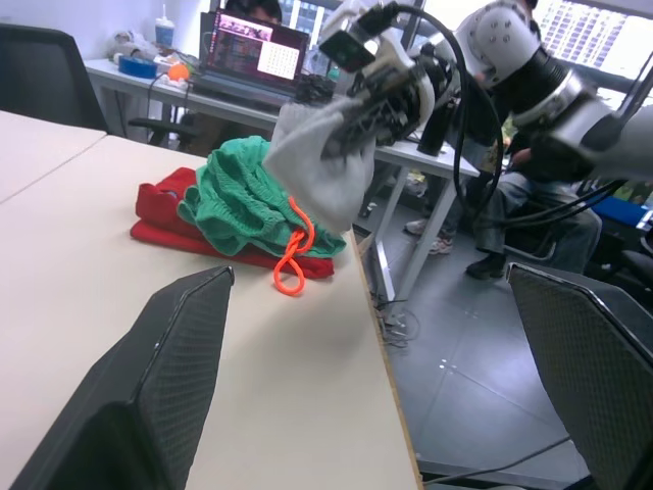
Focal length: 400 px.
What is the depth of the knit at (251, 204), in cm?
44.7
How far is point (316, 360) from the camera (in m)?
0.326
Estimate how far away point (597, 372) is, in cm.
6.9
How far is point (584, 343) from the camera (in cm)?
7.2
